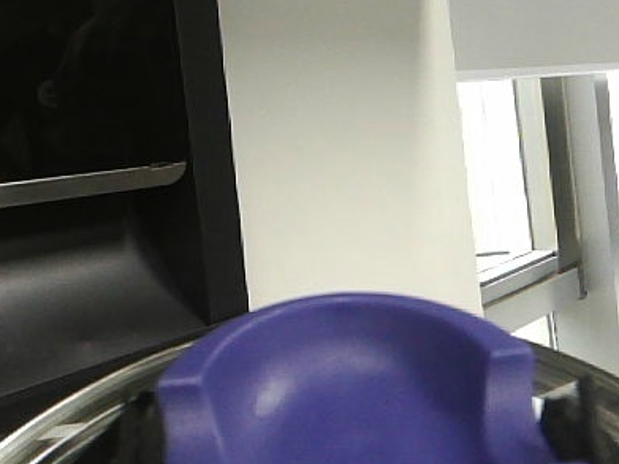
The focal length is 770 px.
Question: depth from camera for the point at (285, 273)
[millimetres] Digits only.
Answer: 631

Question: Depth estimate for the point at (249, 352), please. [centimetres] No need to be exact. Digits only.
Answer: 11

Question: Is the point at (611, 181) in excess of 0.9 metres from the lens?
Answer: yep

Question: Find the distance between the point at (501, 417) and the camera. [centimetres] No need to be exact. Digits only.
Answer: 10

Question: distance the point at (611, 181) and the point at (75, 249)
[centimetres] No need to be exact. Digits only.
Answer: 138

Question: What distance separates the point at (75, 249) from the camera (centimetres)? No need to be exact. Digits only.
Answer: 48

